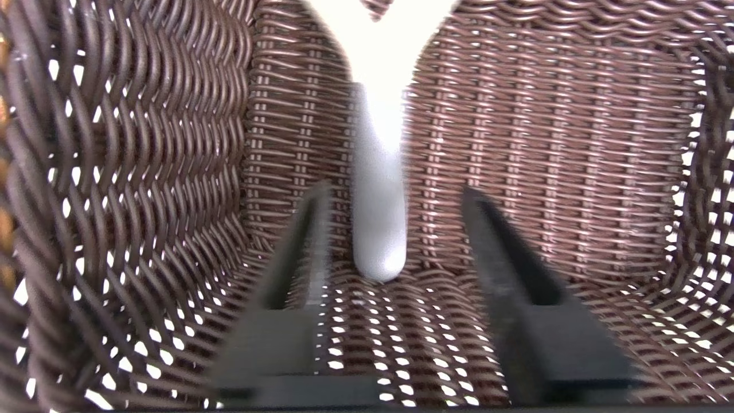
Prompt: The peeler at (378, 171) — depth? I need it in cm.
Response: 14.5 centimetres

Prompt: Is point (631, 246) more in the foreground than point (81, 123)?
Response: Nope

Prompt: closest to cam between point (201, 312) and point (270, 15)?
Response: Point (201, 312)

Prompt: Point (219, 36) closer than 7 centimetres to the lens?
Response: Nope

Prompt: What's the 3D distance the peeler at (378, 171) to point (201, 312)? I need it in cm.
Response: 8.1 centimetres

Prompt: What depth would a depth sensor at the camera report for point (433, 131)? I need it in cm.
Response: 18.1 centimetres

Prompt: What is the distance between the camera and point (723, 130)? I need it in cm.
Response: 18.2 centimetres

